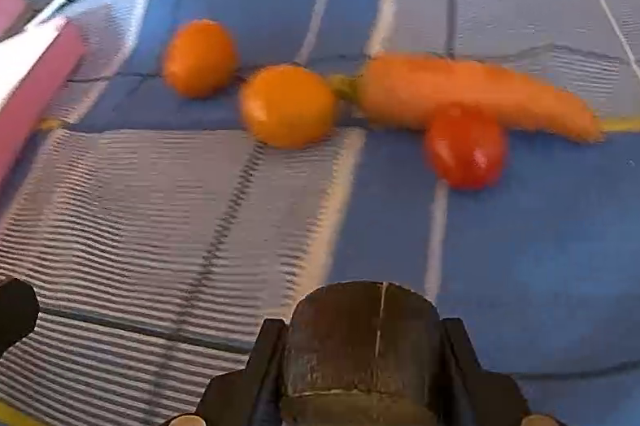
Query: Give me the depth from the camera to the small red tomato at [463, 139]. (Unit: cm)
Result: 16.7
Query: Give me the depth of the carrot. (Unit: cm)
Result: 19.0
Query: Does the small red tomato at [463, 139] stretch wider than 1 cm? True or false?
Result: true
